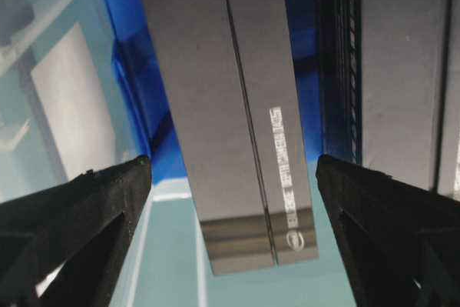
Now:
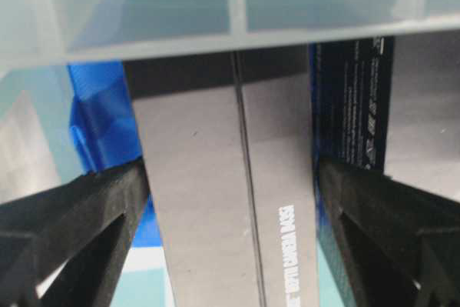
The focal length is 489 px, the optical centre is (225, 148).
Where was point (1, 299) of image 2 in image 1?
on the gripper
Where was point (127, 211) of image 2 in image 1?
on the gripper
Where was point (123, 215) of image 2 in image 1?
on the gripper
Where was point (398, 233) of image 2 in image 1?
on the gripper
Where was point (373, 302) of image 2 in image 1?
on the gripper
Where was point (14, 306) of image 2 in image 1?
on the gripper
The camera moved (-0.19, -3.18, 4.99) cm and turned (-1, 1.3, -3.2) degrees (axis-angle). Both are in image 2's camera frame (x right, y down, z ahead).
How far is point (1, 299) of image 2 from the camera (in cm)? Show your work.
Same point in image 1: it moves with the camera, so can't triangulate
Estimated depth ≈ 8.8 cm
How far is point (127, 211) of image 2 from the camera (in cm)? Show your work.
Same point in image 1: it moves with the camera, so can't triangulate
Estimated depth ≈ 14.6 cm
